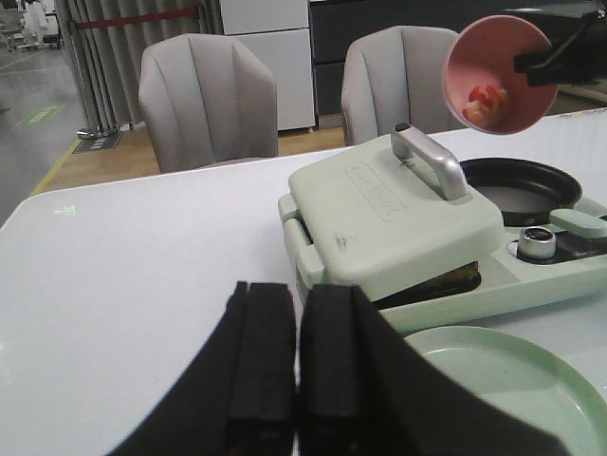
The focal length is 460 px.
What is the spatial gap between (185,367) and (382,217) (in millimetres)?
240

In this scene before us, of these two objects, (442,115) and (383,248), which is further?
(442,115)

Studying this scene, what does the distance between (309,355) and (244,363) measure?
0.042ft

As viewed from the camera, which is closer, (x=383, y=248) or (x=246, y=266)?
(x=383, y=248)

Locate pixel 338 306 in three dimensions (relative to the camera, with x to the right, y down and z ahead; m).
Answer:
(0.007, 0.022, 0.102)

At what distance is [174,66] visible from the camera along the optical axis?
1.642m

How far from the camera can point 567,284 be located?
0.444m

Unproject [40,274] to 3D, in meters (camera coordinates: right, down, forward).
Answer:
(-0.354, 0.090, 0.630)

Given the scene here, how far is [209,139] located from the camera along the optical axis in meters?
1.761

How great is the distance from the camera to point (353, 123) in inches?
52.80

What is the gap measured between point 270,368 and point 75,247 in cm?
68.9

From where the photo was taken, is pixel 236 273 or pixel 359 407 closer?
pixel 359 407

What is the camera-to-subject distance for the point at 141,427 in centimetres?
6.2

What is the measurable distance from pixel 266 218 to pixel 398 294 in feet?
1.084

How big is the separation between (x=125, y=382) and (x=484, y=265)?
36.2 cm

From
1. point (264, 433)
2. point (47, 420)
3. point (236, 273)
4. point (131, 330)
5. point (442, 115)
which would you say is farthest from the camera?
point (442, 115)

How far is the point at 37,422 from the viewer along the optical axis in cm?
40.9

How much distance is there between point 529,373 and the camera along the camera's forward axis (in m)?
0.405

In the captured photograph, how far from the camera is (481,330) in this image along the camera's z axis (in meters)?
0.432

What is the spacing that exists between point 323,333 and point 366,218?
371 mm

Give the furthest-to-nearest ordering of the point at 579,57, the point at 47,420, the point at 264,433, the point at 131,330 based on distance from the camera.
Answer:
the point at 131,330, the point at 579,57, the point at 47,420, the point at 264,433

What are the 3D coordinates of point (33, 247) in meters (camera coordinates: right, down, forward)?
(-0.401, 0.060, 0.696)

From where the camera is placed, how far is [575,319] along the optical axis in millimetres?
466
